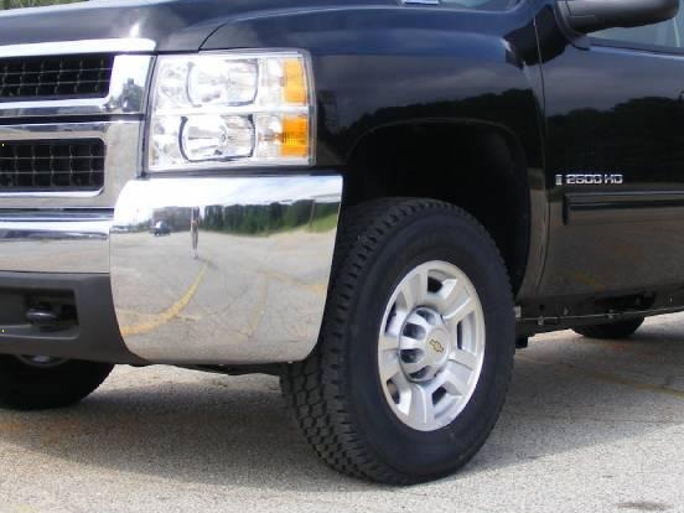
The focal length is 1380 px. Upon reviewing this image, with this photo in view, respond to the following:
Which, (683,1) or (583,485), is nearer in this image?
(583,485)

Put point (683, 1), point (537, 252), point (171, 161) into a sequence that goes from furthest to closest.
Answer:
point (683, 1) → point (537, 252) → point (171, 161)

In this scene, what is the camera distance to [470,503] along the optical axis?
3957 mm

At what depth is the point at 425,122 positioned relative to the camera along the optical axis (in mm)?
4116

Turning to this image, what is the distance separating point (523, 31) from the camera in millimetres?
4524

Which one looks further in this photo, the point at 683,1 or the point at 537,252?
the point at 683,1

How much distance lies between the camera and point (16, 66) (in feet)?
13.1

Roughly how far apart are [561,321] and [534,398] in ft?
2.95

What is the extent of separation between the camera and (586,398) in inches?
231

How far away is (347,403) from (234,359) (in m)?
0.35

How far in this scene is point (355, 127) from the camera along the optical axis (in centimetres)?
387

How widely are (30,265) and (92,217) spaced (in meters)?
0.23

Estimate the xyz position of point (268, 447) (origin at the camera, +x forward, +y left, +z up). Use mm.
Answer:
(4676, 247, -641)

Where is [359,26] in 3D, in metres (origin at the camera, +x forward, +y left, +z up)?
(3.99, -0.05, 0.67)

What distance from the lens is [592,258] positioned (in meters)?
4.86

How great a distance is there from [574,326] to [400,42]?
1.58m

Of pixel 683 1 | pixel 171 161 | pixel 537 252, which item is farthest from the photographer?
pixel 683 1

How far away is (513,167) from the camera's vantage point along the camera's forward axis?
177 inches

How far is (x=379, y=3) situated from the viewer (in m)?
4.25

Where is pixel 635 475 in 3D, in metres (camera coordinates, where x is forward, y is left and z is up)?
(4.34, -0.92, -0.68)

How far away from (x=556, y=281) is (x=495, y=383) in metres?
0.58

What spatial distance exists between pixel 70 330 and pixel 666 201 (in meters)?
2.34

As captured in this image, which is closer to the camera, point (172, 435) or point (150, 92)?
point (150, 92)
